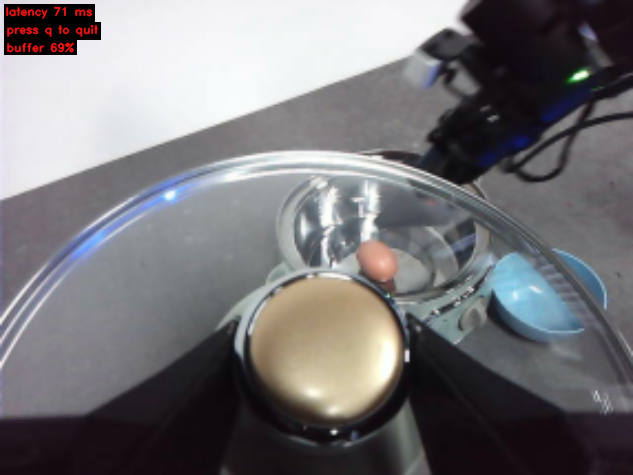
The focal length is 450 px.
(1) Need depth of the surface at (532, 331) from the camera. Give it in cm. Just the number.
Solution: 50.6
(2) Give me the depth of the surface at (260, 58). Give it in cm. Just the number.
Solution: 84.9
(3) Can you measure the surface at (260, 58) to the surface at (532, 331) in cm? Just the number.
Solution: 66.2
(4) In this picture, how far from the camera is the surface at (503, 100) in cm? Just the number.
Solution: 35.3
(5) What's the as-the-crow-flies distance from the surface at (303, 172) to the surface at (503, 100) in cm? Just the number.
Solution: 21.8
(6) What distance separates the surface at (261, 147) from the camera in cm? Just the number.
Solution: 82.4
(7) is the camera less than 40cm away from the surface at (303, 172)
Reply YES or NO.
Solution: YES.
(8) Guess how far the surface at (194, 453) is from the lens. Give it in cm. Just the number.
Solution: 8.8
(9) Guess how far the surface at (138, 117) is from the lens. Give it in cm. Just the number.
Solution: 80.9
